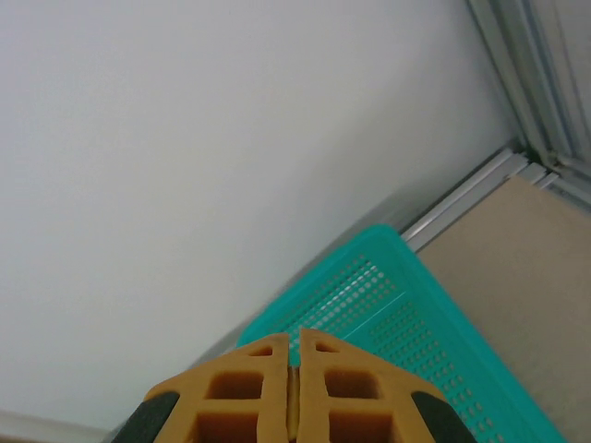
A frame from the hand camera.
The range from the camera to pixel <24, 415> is 64.5 centimetres.
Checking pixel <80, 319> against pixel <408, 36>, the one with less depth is pixel <408, 36>.
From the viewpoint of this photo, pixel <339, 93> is 45.0 centimetres away.
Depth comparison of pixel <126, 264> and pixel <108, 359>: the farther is pixel <108, 359>.
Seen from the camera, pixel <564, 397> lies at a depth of 32.4 centimetres.
